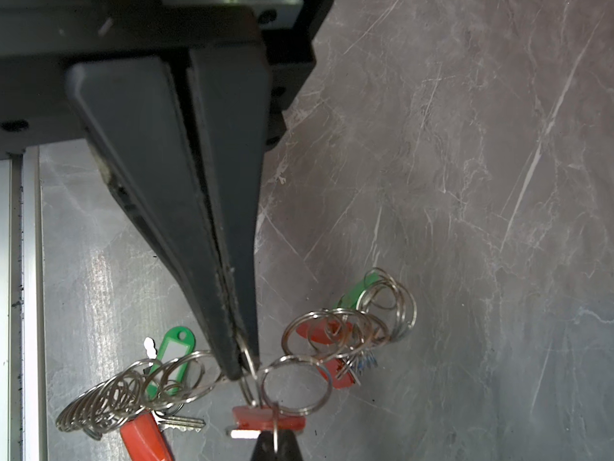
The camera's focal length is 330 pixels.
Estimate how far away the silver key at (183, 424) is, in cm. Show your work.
Real size ≈ 3.3 cm
Endpoints: (155, 420), (203, 427)
Apparent size = √((203 − 155)² + (427 − 420)²) = 49 px
Distance = focal length × real size ÷ apparent size = 330 × 3.3 ÷ 49 = 22.2 cm
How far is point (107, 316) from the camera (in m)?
0.244
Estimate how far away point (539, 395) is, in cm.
26.4
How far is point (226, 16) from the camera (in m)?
0.081
